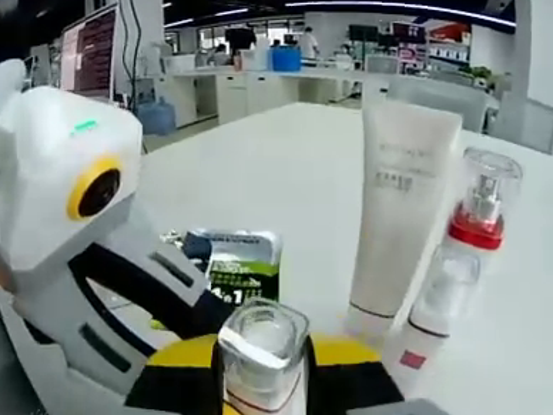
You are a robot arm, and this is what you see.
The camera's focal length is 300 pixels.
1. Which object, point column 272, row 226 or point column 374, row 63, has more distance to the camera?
point column 374, row 63
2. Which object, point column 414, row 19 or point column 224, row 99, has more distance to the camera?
point column 414, row 19
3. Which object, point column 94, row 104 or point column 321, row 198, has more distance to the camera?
point column 321, row 198
